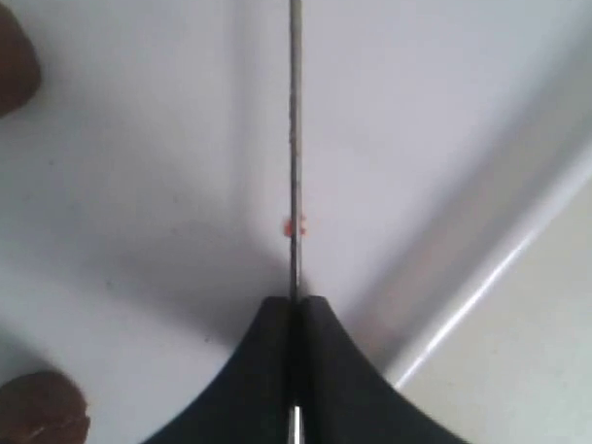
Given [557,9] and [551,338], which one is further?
[551,338]

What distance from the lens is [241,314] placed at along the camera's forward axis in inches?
4.70

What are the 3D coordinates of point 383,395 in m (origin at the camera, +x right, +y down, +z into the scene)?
(0.014, 0.027, 0.077)

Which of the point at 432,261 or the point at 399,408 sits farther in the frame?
the point at 432,261

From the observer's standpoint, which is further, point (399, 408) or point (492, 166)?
point (492, 166)

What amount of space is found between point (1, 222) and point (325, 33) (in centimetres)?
8.5

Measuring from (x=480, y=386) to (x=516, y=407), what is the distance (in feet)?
0.038

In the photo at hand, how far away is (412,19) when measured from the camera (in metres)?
0.103

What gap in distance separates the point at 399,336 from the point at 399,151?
45 millimetres

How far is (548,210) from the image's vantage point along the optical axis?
0.110 m

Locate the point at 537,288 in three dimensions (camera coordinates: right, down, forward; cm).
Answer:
(5.9, 1.6, 12.0)

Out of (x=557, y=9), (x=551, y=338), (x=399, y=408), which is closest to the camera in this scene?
(x=399, y=408)

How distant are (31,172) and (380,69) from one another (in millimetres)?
82

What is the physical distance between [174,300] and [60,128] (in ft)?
0.156

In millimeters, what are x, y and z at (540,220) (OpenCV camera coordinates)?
(55, -1, 110)

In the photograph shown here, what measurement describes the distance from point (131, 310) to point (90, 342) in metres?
0.013

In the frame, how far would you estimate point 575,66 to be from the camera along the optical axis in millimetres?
106

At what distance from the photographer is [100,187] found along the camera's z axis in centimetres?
11.0

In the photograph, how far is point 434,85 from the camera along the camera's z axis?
0.106 metres

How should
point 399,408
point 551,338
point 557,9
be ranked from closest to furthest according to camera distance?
point 399,408 < point 557,9 < point 551,338

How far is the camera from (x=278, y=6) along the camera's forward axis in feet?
0.332

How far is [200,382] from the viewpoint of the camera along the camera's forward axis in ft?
0.406

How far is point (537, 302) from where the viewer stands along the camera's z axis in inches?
4.77
